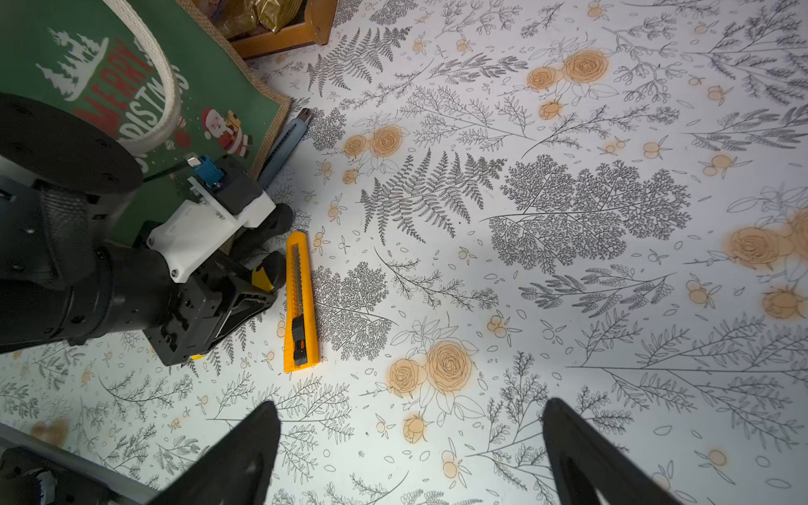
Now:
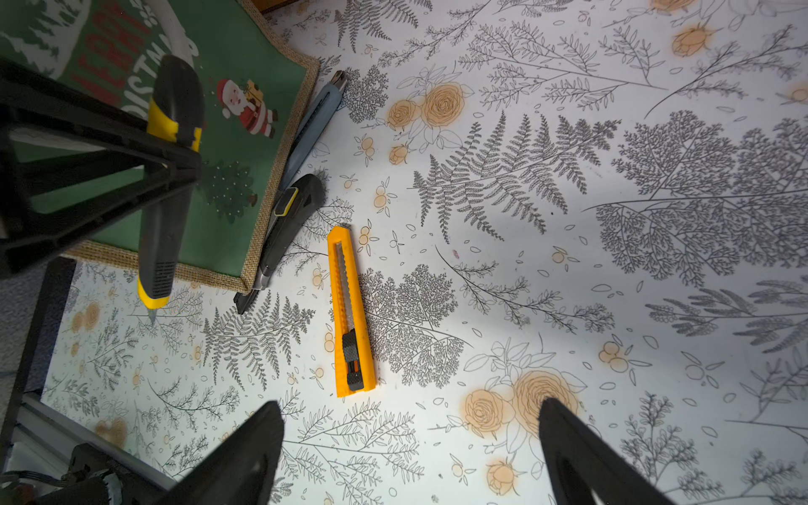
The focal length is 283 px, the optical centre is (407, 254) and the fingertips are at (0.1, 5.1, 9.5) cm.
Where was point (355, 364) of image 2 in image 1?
[301, 342]
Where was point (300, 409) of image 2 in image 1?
[250, 389]
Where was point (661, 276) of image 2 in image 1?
[529, 267]
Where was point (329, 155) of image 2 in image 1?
[294, 174]
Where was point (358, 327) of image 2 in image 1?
[307, 313]
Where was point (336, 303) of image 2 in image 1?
[289, 294]
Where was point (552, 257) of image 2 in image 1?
[458, 255]
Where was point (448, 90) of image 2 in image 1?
[391, 130]
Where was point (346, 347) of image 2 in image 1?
[294, 328]
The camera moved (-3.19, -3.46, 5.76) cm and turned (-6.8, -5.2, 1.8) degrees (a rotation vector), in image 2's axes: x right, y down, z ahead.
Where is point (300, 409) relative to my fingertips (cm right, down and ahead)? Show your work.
Same point in image 1: (250, 389)
Lens distortion: small
With the camera's turn undone = (250, 389) rotated by (6.8, 5.2, -1.8) degrees = (292, 349)
Shift in y = 349 − 409 = -60 px
Pixels from centre = 349 − 254 = 95 px
Depth = (focal length × move down − pixels from centre × move ahead) ÷ shift = (283 × (-3.46) − 95 × 5.76) ÷ (-60) = (-979.18 − 547.2) ÷ (-60) = -1526.38 ÷ (-60) = 25.4 cm
Right of the camera ≈ -9.7 cm
Down from the camera ≈ 12.9 cm
From the fingertips = (right, down, depth) − fingertips = (-9.7, 12.9, 25.4) − (0.1, 5.1, 9.5) = (-9.8, 7.8, 15.9) cm
Between the fingers? no
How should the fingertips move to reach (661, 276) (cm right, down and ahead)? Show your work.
Same point in image 1: (529, 267)
Lens distortion: small
With the camera's turn undone = (529, 267) rotated by (6.8, 5.2, -1.8) degrees = (561, 229)
Shift in x = 561 − 661 = -100 px
Pixels from centre = 561 − 407 = 154 px
Depth = (focal length × move right − pixels from centre × move ahead) ÷ shift = (283 × (-3.19) − 154 × 5.76) ÷ (-100) = (-902.77 − 887.04) ÷ (-100) = -1789.81 ÷ (-100) = 17.9 cm
Right of the camera = (x − centre x) × depth ÷ focal length = (661 − 407) × 17.9 ÷ 283 = 16.1 cm
Down from the camera = (y − centre y) × depth ÷ focal length = (276 − 254) × 17.9 ÷ 283 = 1.4 cm
From the fingertips = (right, down, depth) − fingertips = (16.1, 1.4, 17.9) − (0.1, 5.1, 9.5) = (16.0, -3.7, 8.4) cm
Between the fingers? no
